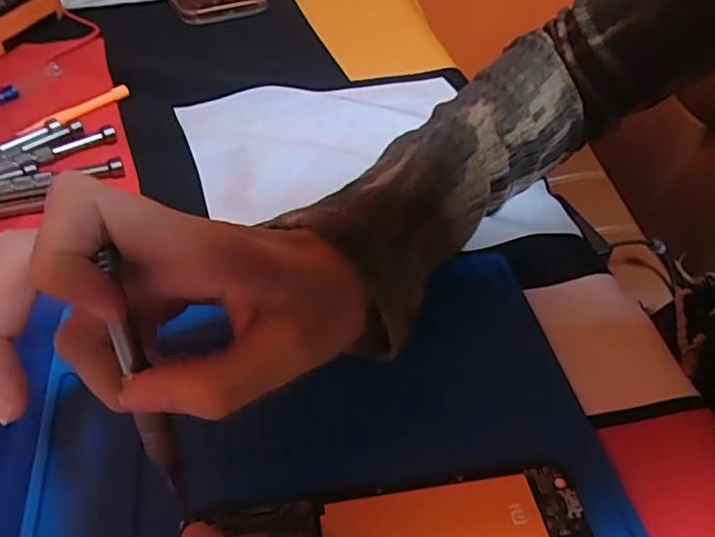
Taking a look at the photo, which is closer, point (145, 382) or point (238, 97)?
point (145, 382)

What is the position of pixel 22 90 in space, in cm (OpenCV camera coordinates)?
(-24.3, -12.8, 41.5)

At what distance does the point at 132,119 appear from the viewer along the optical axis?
1.342 ft

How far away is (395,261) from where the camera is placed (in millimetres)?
234

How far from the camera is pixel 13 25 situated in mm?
444

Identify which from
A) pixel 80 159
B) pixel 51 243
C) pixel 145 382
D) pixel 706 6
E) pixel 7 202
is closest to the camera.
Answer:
pixel 51 243

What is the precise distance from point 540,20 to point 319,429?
509 mm

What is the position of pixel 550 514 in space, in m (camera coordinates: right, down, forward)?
(0.072, 0.092, 0.213)

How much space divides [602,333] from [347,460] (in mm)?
143

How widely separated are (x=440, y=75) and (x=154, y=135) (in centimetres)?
21.5

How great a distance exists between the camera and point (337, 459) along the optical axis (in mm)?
229

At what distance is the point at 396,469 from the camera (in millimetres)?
229

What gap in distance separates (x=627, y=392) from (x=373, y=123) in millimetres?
240

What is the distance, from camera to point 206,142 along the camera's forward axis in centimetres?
38.0

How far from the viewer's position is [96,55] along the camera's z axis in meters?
0.467

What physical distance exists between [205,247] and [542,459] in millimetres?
159

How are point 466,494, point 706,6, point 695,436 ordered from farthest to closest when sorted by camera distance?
1. point 706,6
2. point 695,436
3. point 466,494

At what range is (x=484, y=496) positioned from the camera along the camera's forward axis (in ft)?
0.703

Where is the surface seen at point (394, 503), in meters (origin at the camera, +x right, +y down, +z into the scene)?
(0.014, 0.088, 0.211)

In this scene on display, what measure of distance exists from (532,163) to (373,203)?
0.130 metres

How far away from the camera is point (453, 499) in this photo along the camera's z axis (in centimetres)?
21.3

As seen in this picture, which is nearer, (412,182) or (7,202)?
(412,182)

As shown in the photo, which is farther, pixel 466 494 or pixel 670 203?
pixel 670 203
